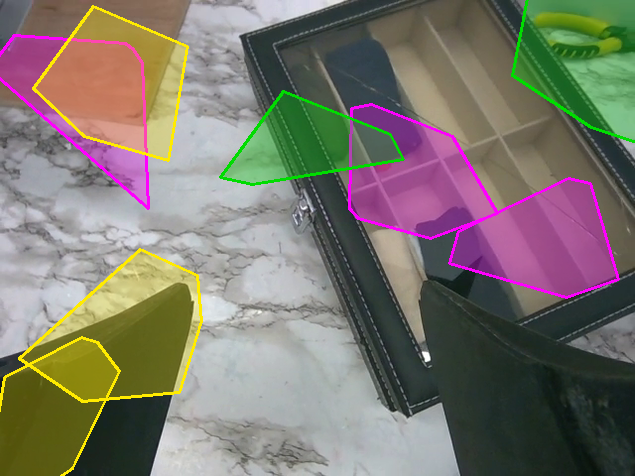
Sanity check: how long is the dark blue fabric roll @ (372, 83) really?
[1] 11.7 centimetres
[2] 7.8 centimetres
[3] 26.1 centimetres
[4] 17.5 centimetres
[1]

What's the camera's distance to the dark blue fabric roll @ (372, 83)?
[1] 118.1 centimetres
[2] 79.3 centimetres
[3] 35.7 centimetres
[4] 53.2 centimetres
[3]

